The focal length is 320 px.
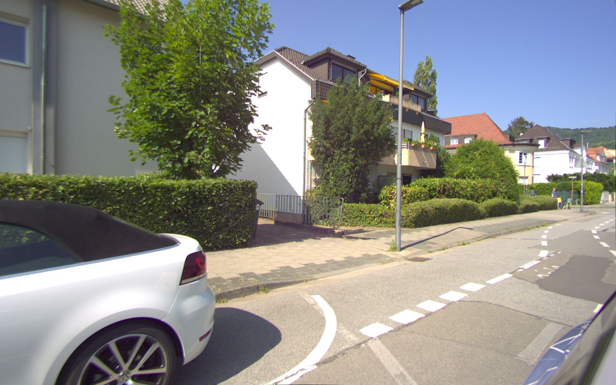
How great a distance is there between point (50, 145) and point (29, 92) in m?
1.49

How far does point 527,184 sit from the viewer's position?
35622 millimetres

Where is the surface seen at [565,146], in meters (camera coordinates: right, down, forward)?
(45.13, -7.01, 54.89)

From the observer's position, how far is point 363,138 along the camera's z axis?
45.4ft

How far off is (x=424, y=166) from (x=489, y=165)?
12.3 feet

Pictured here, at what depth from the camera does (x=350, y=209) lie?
13.6 metres

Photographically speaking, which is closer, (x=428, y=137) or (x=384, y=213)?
(x=384, y=213)

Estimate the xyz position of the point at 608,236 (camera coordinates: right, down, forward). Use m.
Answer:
(9.85, 1.48, 10.31)

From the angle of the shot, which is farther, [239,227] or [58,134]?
[58,134]

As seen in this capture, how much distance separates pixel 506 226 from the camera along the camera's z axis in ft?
41.0

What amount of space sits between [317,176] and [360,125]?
155 inches

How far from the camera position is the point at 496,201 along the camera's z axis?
16785mm

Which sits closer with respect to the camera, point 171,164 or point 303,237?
point 171,164

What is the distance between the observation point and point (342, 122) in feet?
42.5

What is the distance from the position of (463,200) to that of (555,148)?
5614cm

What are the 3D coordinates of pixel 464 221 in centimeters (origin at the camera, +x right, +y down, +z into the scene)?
(694, 136, 1374)

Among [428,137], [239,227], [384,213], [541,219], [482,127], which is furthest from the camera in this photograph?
[482,127]

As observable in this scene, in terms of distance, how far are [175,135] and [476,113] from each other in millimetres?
50583

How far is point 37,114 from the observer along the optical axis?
28.5 feet

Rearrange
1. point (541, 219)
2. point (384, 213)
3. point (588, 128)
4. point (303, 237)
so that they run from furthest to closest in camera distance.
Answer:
point (588, 128), point (541, 219), point (384, 213), point (303, 237)

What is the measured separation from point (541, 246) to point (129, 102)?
10842 millimetres

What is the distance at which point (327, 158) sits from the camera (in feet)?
46.6

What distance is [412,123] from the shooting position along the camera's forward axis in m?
21.3
